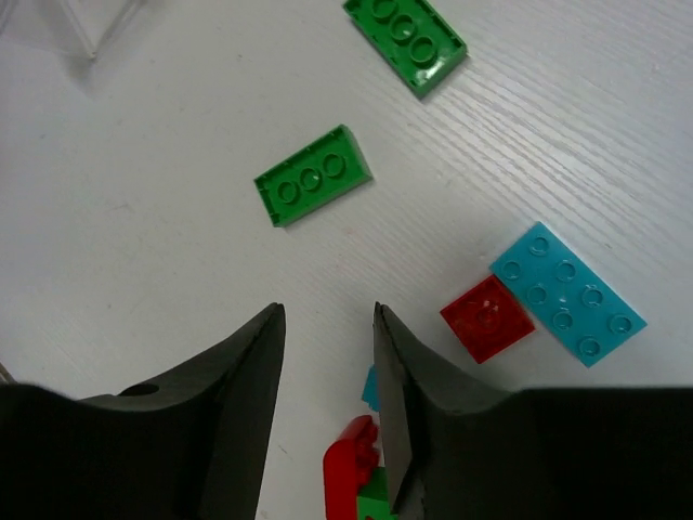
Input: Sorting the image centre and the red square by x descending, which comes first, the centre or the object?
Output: the object
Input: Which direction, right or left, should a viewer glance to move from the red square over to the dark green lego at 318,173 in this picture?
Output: left
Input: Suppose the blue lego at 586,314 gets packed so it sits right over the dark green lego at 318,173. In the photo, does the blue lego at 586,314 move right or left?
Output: left
